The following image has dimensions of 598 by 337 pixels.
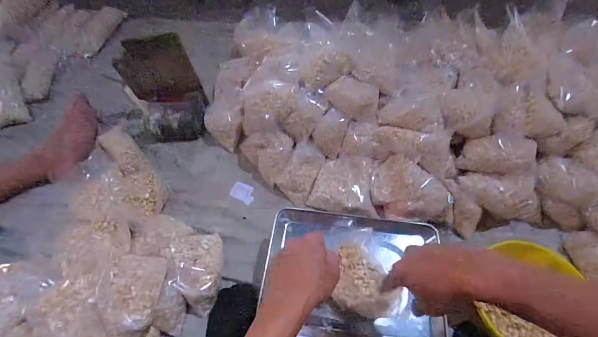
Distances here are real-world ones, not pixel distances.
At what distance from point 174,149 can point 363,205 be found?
52.6 centimetres

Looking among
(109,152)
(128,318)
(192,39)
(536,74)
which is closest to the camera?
(128,318)

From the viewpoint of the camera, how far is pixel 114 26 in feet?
3.647

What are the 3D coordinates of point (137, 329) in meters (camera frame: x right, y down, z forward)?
(-0.297, 0.295, 0.583)

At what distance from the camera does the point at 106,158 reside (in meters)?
0.795

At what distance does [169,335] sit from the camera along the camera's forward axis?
2.007 feet

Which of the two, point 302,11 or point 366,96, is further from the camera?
point 302,11

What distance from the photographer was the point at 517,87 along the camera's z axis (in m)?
0.641

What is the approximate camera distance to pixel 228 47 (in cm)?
121.3

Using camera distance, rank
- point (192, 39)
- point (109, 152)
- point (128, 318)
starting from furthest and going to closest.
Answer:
point (192, 39) → point (109, 152) → point (128, 318)

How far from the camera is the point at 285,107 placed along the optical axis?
2.532 ft

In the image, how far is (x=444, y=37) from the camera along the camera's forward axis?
2.634 feet

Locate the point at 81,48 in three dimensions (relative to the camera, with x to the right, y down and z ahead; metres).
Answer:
(-0.723, -0.397, 1.057)

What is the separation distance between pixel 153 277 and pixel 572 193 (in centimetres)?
87.6

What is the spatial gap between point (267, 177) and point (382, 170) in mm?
279

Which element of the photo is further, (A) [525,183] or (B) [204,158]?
(B) [204,158]

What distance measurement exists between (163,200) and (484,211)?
72.1 centimetres

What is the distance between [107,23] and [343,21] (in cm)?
81.6

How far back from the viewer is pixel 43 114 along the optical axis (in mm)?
970

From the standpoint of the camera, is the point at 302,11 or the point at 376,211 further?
the point at 302,11

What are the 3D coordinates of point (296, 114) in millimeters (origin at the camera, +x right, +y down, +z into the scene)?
(-6, -131, 777)

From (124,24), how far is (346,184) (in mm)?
980

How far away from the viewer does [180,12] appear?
45.51 inches
